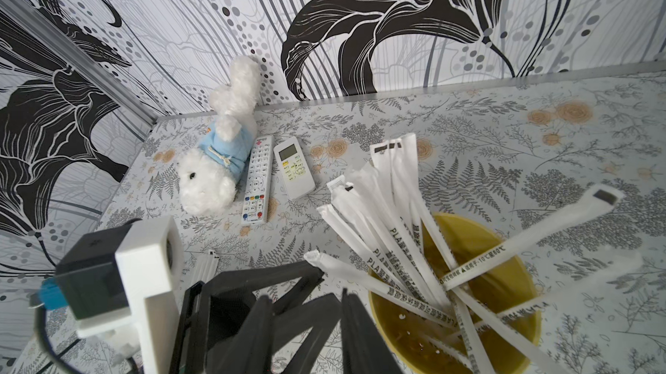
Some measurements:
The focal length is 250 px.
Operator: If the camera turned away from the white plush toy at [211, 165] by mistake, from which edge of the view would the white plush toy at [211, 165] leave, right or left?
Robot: left
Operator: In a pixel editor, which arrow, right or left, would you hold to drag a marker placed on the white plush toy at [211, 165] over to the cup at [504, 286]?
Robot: right
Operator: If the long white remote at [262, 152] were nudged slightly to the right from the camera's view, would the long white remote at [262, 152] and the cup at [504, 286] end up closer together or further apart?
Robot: closer together
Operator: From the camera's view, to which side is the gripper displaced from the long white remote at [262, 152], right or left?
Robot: right
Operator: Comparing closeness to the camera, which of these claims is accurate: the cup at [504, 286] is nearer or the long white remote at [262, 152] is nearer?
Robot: the cup is nearer
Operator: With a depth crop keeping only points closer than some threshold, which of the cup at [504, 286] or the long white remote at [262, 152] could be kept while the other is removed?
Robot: the cup
